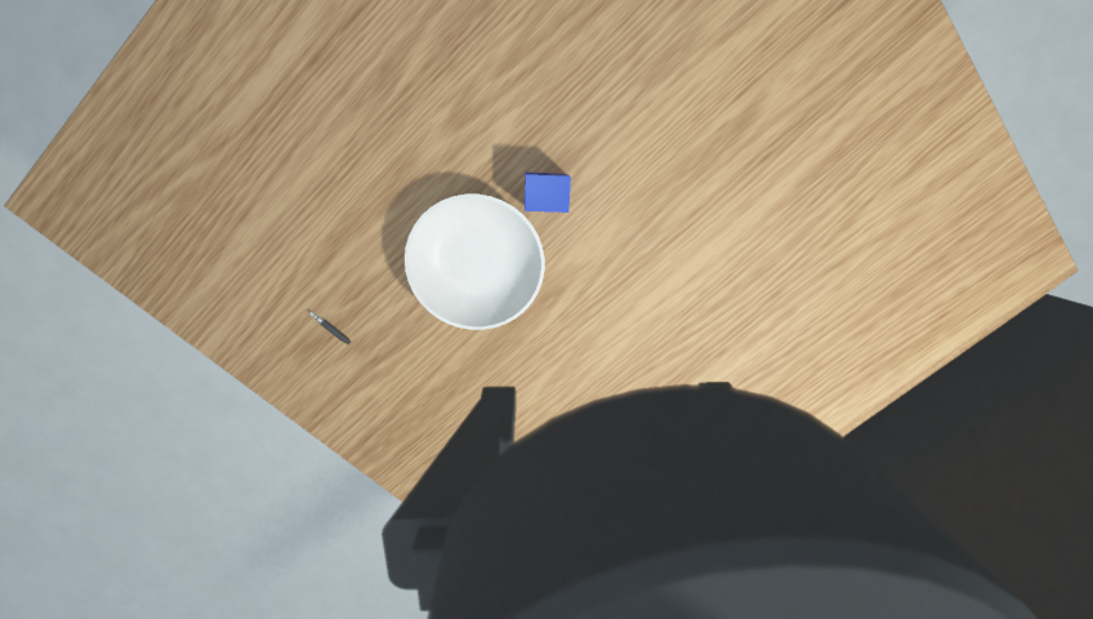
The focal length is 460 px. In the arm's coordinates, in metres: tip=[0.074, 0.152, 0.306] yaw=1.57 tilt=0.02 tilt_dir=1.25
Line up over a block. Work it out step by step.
Block: at (547, 192)
Where the gripper would land: (548, 227)
Error right in the image ≈ -0.003 m
Error up in the image ≈ 0.035 m
Image right, in the arm's axes = (cos(yaw), sin(yaw)) = (cos(1.57), sin(1.57)) = (0.001, 1.000)
Image up, in the arm's axes = (-sin(yaw), cos(yaw)) = (-1.000, 0.001)
Move = error right · image right + error up · image up = -0.003 · (0.001, 1.000) + 0.035 · (-1.000, 0.001) = (-0.035, -0.003) m
Target = tip + move = (0.074, 0.152) + (-0.035, -0.003) = (0.039, 0.149) m
Length of the move = √((-0.035)² + (-0.003)²) = 0.035 m
Lined up to begin with (within 0.02 m)? 0.035 ≥ 0.02, so no
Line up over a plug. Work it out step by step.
Plug: at (331, 329)
Where the gripper would land: (548, 227)
Error right in the image ≈ -0.212 m
Error up in the image ≈ -0.094 m
Image right, in the arm's axes = (cos(yaw), sin(yaw)) = (cos(1.57), sin(1.57)) = (0.001, 1.000)
Image up, in the arm's axes = (-sin(yaw), cos(yaw)) = (-1.000, 0.001)
Move = error right · image right + error up · image up = -0.212 · (0.001, 1.000) + (-0.094) · (-1.000, 0.001) = (0.094, -0.212) m
Target = tip + move = (0.074, 0.152) + (0.094, -0.212) = (0.168, -0.060) m
Length of the move = √(0.094² + (-0.212)²) = 0.232 m
Lined up to begin with (within 0.02 m)? 0.232 ≥ 0.02, so no
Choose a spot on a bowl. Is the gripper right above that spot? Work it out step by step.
Bowl: at (474, 262)
Where the gripper would land: (548, 227)
Error right in the image ≈ -0.070 m
Error up in the image ≈ -0.031 m
Image right, in the arm's axes = (cos(yaw), sin(yaw)) = (cos(1.57), sin(1.57)) = (0.001, 1.000)
Image up, in the arm's axes = (-sin(yaw), cos(yaw)) = (-1.000, 0.001)
Move = error right · image right + error up · image up = -0.070 · (0.001, 1.000) + (-0.031) · (-1.000, 0.001) = (0.031, -0.070) m
Target = tip + move = (0.074, 0.152) + (0.031, -0.070) = (0.105, 0.082) m
Length of the move = √(0.031² + (-0.070)²) = 0.077 m
Lined up (within 0.02 m)? 0.077 ≥ 0.02, so no
